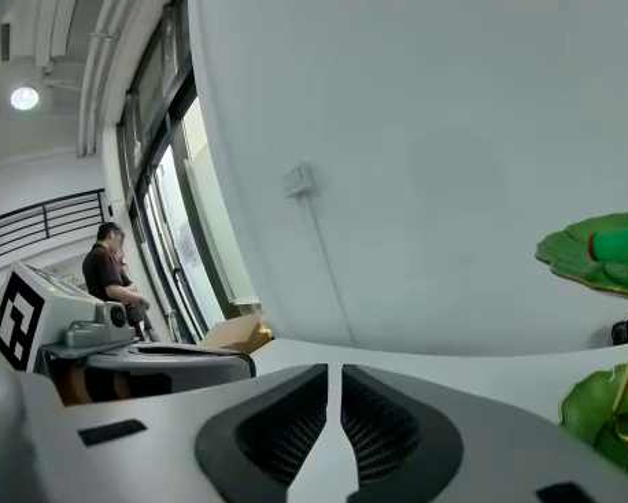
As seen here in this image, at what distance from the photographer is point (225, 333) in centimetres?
82.0

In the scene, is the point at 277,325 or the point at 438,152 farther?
the point at 277,325

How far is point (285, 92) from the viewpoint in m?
0.569

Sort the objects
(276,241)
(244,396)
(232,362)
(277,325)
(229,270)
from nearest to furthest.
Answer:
(244,396)
(232,362)
(276,241)
(277,325)
(229,270)

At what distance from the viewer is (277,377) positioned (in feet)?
0.291

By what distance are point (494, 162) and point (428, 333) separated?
45.6 centimetres

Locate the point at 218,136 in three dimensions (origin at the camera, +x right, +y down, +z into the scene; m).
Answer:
(-0.392, -0.471, 0.765)

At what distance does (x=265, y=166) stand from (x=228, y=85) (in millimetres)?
426

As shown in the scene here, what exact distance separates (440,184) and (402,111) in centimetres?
19.3

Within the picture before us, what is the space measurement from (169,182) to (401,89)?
7.429 feet

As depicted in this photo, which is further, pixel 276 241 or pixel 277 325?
pixel 277 325

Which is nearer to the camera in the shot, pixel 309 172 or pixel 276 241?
pixel 309 172

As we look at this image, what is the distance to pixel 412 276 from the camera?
491 mm

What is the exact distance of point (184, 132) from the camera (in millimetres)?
1605

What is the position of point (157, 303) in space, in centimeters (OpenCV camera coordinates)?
(-289.8, 90.0, 328.1)

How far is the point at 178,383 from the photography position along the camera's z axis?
97 millimetres

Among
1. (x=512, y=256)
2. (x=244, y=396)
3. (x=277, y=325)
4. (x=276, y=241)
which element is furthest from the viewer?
(x=277, y=325)

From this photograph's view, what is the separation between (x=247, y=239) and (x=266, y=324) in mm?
376

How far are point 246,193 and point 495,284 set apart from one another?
0.829 meters

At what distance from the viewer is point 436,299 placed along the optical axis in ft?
1.518

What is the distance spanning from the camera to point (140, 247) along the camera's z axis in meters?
3.248

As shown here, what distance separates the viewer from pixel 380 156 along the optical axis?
1.541 ft

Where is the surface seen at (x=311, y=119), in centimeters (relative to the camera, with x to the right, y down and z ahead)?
(-1.1, -37.8, 54.7)
